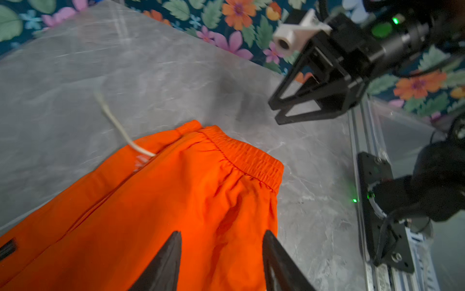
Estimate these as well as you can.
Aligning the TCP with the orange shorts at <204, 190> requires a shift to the left.
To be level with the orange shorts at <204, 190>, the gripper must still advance 12.6 cm.
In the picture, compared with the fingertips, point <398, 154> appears higher.
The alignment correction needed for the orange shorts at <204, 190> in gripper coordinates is 2.6 cm to the left and 7.3 cm down.
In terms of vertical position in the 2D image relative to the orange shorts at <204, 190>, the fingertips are further down.
